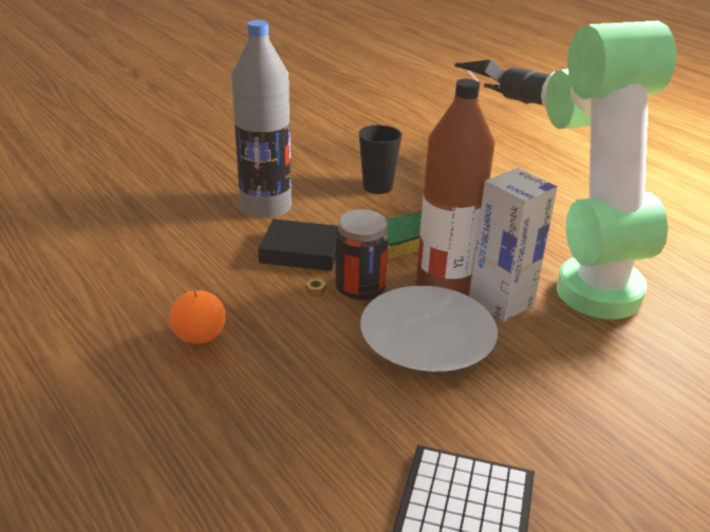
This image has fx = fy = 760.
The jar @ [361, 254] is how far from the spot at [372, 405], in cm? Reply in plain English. Best guess: 22.3 centimetres.
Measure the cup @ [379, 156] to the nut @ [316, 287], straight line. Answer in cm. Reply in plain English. About 32.2 centimetres apart.
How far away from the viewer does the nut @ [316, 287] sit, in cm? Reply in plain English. The camera is 109.2 centimetres from the nut @ [316, 287].
